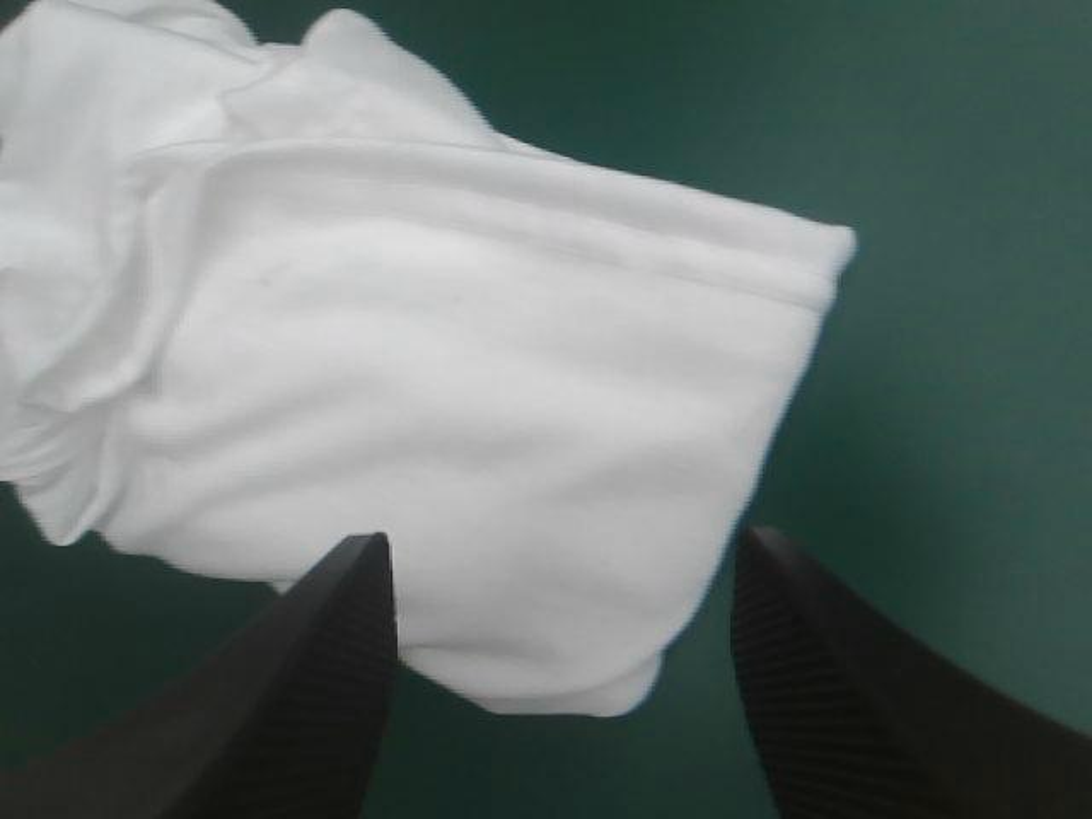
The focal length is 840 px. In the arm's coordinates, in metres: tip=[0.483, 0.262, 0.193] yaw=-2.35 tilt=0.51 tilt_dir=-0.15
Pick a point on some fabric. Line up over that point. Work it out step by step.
Fabric: pixel (313, 311)
Where the gripper would land: (664, 518)
Gap right in the picture ≈ -0.093 m
Gap up in the picture ≈ 0.051 m
Picture right, in the arm's axes = (cos(yaw), sin(yaw)) = (cos(-2.35), sin(-2.35)) = (-0.703, -0.711)
Picture up, in the arm's axes = (-sin(yaw), cos(yaw)) = (0.711, -0.703)
Move = gap right × picture right + gap up × picture up = -0.093 × (-0.703, -0.711) + 0.051 × (0.711, -0.703) = (0.102, 0.030) m
New position = tip + move = (0.483, 0.262) + (0.102, 0.030) = (0.585, 0.292) m
Distance to move = √(0.102² + 0.030²) = 0.106 m
Lined up to begin with (within 0.02 m)? 0.106 ≥ 0.02, so no
